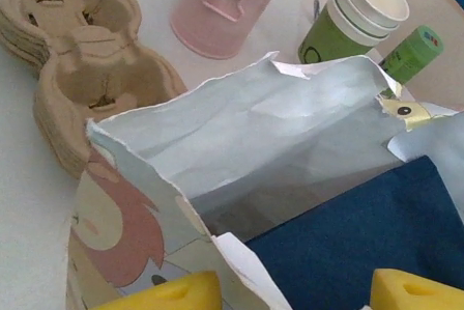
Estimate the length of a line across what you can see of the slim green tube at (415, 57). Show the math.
Actual size ≈ 4.7 cm
Edges: (402, 42), (424, 67)
Apparent size = √((424 - 402)² + (67 - 42)²) = 33 px
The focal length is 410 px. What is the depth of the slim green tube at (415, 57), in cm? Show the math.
Depth = focal length · actual size / apparent size = 410 · 4.7 / 33 = 58.4 cm
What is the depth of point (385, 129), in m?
0.17
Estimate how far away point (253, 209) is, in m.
0.20
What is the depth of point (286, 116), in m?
0.15
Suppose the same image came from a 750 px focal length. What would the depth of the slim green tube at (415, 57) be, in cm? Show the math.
Depth = focal length · actual size / apparent size = 750 · 4.7 / 33 = 106.8 cm
